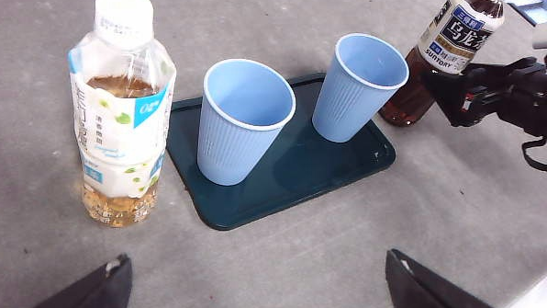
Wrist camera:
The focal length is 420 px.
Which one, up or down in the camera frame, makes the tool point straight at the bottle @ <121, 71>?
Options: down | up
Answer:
up
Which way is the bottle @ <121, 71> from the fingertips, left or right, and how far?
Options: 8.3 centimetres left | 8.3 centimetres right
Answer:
8.3 centimetres left
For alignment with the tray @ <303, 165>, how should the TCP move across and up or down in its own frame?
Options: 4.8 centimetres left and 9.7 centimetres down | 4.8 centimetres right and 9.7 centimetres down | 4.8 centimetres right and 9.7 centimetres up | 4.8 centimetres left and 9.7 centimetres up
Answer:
4.8 centimetres right and 9.7 centimetres down
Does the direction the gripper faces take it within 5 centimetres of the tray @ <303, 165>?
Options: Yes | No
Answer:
No
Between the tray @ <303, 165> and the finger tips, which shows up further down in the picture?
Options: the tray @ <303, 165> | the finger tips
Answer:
the finger tips
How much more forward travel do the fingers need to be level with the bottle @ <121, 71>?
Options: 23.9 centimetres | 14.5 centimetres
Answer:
14.5 centimetres
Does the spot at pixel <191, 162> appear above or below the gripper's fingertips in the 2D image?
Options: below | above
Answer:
above
